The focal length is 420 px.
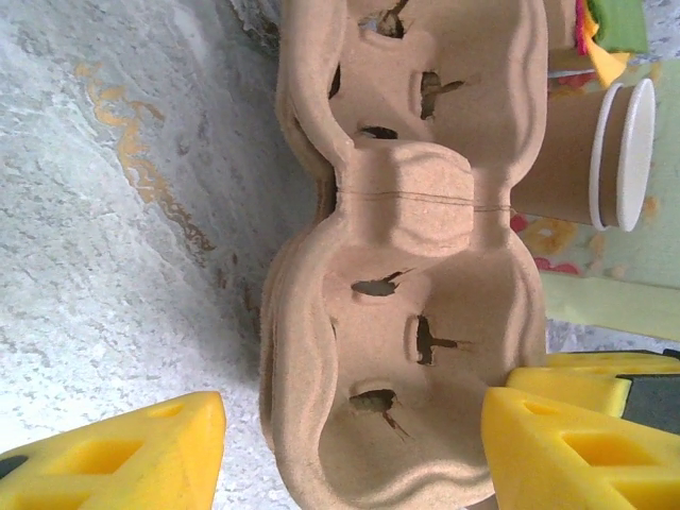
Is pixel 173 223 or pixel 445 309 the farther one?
pixel 445 309

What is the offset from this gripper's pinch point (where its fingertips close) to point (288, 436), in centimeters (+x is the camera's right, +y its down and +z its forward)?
(-1.7, 1.5, 2.1)

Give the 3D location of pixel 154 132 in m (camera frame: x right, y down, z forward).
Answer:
(-0.063, -0.041, 0.137)

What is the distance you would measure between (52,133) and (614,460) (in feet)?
0.502

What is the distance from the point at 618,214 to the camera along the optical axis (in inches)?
9.02

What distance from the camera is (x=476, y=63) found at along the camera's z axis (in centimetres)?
16.4

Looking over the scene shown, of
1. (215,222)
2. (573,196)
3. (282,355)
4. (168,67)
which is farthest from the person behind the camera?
(573,196)

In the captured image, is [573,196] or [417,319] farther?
[573,196]

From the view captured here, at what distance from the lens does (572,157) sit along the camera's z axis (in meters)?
0.232

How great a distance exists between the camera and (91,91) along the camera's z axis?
4.81 inches

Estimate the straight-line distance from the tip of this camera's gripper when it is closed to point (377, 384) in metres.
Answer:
0.074

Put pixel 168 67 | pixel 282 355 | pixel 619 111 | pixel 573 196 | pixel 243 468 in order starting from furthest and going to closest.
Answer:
pixel 573 196
pixel 619 111
pixel 243 468
pixel 168 67
pixel 282 355

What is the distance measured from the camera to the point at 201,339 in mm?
161

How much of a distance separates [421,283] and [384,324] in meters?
0.023

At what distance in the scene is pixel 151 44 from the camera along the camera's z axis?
0.133 metres

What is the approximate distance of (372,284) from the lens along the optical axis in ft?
0.534

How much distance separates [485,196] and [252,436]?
0.471 ft

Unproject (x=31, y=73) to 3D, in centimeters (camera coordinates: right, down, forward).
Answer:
(-8.5, -4.9, 11.1)

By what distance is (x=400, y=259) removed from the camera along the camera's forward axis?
14.6 centimetres

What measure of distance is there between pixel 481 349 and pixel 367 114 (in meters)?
0.104

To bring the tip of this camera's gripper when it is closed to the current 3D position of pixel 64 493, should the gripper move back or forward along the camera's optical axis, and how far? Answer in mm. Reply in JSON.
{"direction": "back", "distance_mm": 35}

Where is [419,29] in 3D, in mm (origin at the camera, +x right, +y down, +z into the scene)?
(30, -93, 171)

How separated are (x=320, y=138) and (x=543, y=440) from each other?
9.5cm

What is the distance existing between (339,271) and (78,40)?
0.105m

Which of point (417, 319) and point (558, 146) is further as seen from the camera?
point (558, 146)

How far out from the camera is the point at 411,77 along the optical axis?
172mm

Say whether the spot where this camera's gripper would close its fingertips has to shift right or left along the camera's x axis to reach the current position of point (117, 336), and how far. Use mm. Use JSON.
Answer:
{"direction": "left", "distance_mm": 77}
